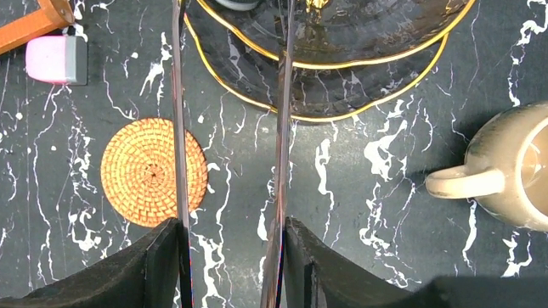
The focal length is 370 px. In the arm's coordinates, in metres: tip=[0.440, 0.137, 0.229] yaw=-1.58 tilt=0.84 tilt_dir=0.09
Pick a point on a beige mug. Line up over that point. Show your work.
Beige mug: at (533, 173)
Going straight down, the gripper lands at: (263, 191)
Error right in the picture ≈ 0.241 m
Error up in the picture ≈ 0.017 m
Picture right, in the arm's axes = (cos(yaw), sin(yaw)) = (cos(-1.58), sin(-1.58)) = (-0.009, -1.000)
Picture up, in the arm's axes = (-sin(yaw), cos(yaw)) = (1.000, -0.009)
Move = error right × picture right + error up × picture up = 0.241 × (-0.009, -1.000) + 0.017 × (1.000, -0.009) = (0.015, -0.241) m
New position = tip + move = (0.440, 0.137) + (0.015, -0.241) = (0.455, -0.104) m
Distance to move = √(0.015² + (-0.241)²) = 0.241 m
Already lined up (within 0.02 m)? 0.241 ≥ 0.02, so no
